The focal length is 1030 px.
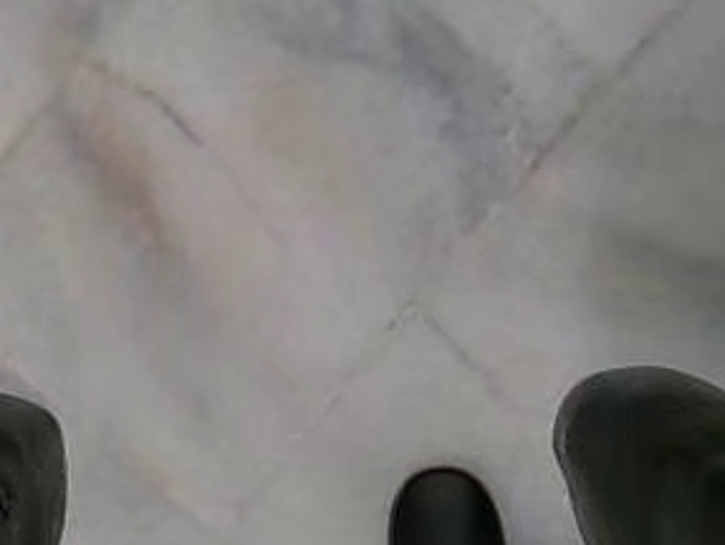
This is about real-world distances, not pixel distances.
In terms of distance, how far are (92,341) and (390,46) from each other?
0.271 meters

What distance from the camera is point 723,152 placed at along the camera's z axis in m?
0.672

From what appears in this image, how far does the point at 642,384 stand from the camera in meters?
0.103

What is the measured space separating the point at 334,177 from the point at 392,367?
0.127 metres

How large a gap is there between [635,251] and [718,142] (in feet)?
0.278

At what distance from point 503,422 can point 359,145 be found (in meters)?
0.198

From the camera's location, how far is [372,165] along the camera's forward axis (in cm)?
67.3

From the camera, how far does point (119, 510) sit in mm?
643

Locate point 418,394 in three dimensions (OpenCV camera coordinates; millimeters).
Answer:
(34, 78, 651)

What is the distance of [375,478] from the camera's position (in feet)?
2.113

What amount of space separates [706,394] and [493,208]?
0.576m

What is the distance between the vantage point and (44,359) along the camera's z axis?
0.657 meters

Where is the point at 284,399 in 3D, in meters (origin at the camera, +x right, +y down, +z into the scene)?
(-0.050, 0.082, 0.652)

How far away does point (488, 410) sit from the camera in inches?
25.57

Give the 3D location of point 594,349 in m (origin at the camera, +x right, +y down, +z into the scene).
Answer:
(0.143, 0.049, 0.655)

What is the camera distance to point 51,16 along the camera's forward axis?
2.261 ft

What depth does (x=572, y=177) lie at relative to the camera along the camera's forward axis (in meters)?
0.671

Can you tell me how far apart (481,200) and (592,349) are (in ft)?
0.380
